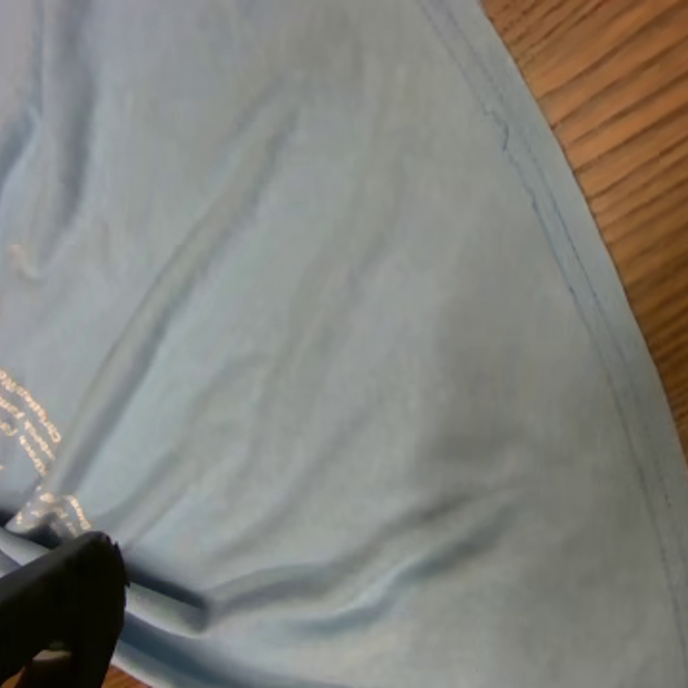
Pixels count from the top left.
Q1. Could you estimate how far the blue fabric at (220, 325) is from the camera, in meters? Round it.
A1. 0.24 m

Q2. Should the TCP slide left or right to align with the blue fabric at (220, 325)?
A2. Left

